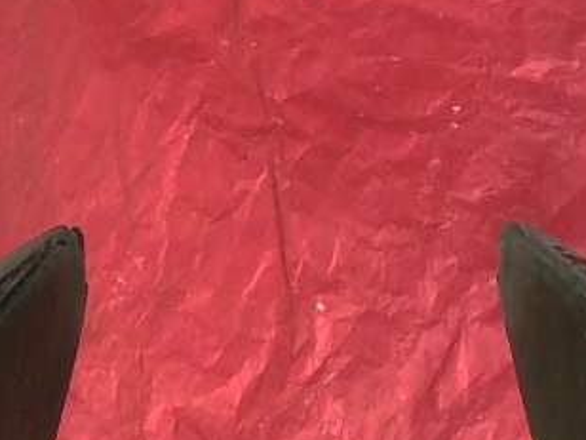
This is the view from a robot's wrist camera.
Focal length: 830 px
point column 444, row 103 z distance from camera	374 millimetres.
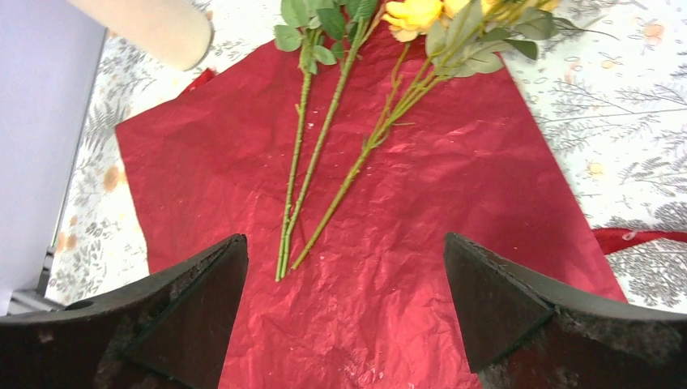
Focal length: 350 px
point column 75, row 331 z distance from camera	56 millimetres.
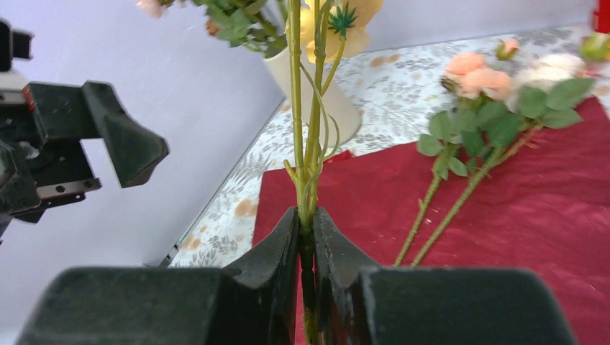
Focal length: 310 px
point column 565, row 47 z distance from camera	465 millimetres.
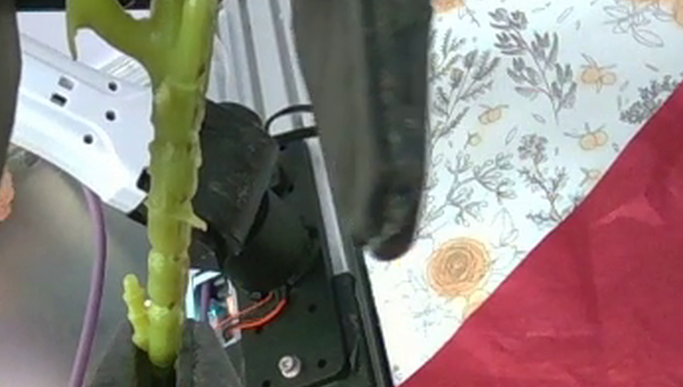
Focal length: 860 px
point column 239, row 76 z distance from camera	722 millimetres.
